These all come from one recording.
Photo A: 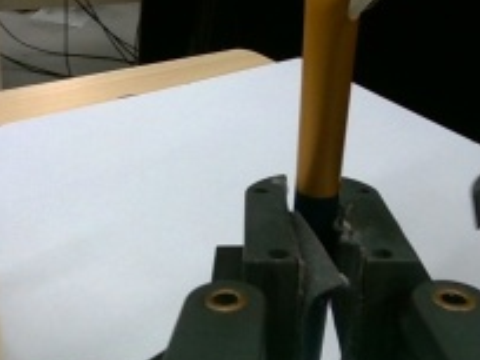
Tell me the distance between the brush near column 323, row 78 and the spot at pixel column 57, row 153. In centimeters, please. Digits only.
34.7
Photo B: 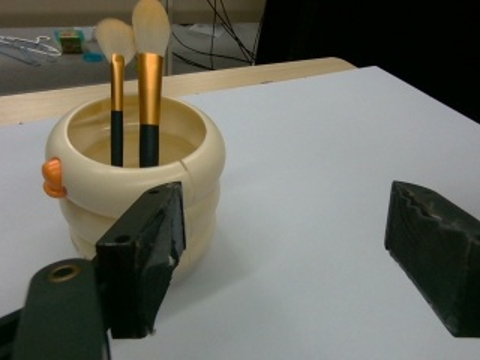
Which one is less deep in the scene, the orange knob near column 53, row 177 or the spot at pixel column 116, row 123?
orange knob near column 53, row 177
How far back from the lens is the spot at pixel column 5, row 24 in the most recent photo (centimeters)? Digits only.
130.9
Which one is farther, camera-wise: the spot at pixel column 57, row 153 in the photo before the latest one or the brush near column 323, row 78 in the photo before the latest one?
spot at pixel column 57, row 153 in the photo before the latest one
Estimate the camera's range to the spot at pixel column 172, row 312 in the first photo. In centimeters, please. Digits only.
28.8
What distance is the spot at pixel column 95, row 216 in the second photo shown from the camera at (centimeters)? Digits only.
18.7
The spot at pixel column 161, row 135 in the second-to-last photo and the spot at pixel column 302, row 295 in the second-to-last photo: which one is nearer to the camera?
spot at pixel column 302, row 295 in the second-to-last photo
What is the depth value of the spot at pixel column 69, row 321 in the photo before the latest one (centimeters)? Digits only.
27.1
